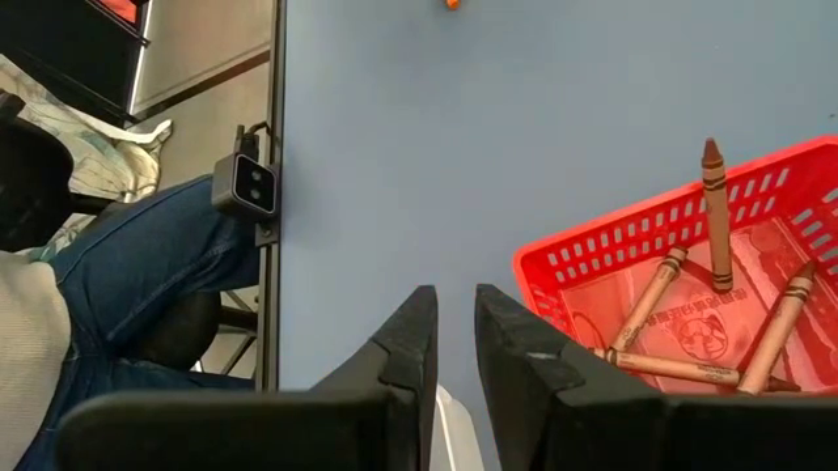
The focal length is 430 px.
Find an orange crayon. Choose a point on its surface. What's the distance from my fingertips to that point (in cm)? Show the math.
Where the fingertips would meet: at (456, 305), depth ≈ 10.9 cm
Orange crayon: at (671, 266), depth ≈ 23.1 cm
Forward = object depth − fingertip depth = 23.1 − 10.9 = 12.2 cm
Right of the fingertips ≈ 13.0 cm
Down from the fingertips ≈ 0.0 cm
Distance = √(forward² + right² + down²) = √(12.2² + 13.0² + 0.0²) = 17.8 cm
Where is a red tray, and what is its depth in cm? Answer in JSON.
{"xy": [583, 268], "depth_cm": 24.2}
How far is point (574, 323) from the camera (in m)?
0.248
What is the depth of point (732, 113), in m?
0.255
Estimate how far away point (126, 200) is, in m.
1.779
